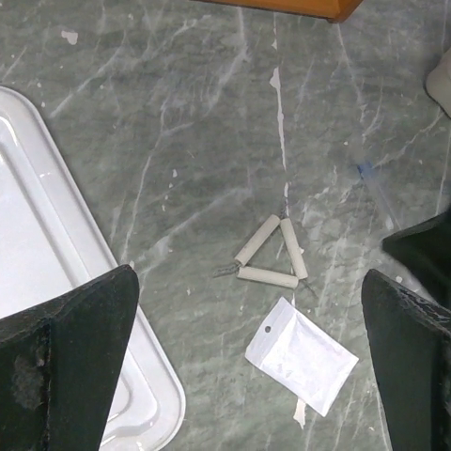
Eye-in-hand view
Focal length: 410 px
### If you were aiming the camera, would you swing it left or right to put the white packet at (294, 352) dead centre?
right

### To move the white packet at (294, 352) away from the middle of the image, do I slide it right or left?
right

